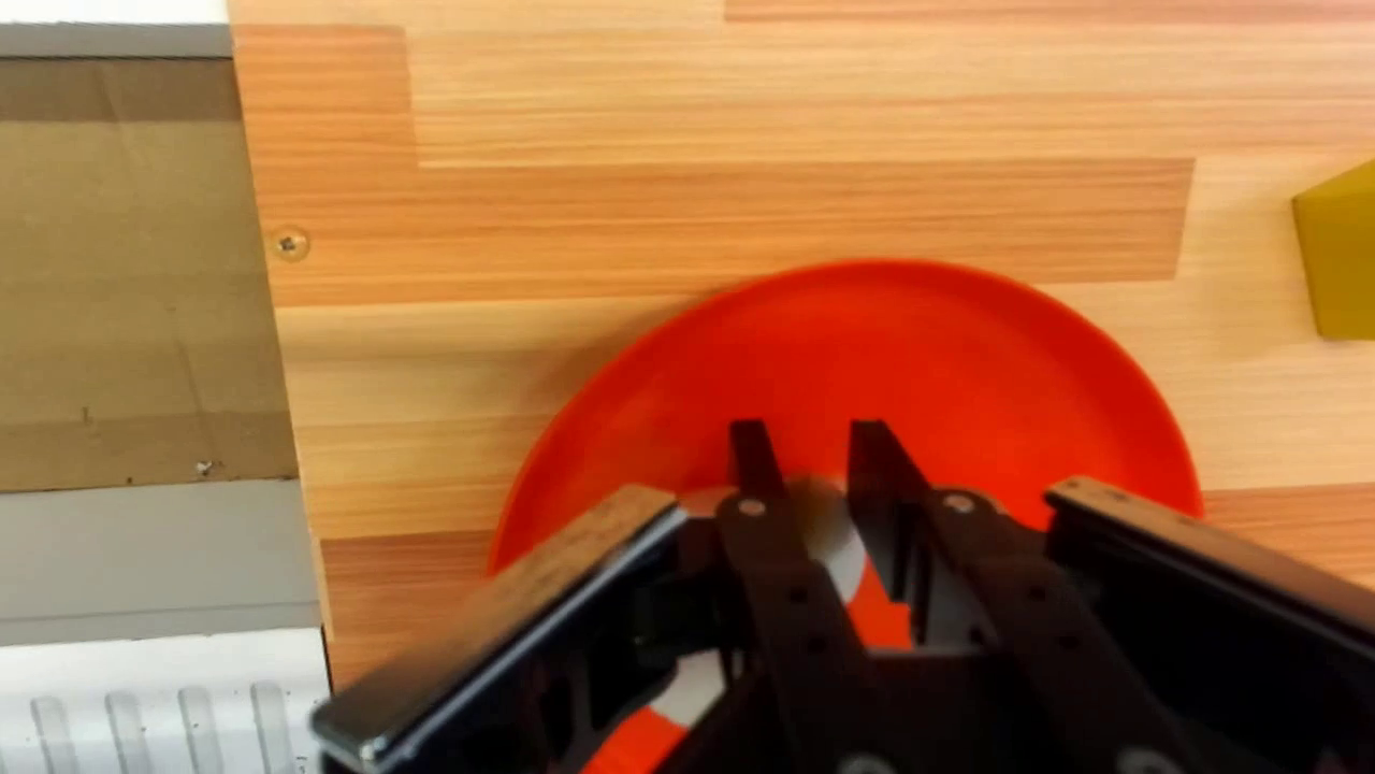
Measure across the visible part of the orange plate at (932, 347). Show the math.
Physical size ≈ 14.3 cm
Edges: (550, 426), (1149, 380)
Apparent size = sqrt((1149 - 550)^2 + (426 - 380)^2) = 601 px
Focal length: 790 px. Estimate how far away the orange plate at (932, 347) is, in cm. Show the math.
Distance = focal length * physical size / apparent size = 790 * 14.3 / 601 = 18.8 cm
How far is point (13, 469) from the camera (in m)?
0.284
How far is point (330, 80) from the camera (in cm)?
17.1
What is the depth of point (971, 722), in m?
0.087
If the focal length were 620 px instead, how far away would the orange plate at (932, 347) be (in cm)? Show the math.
Distance = focal length * physical size / apparent size = 620 * 14.3 / 601 = 14.8 cm
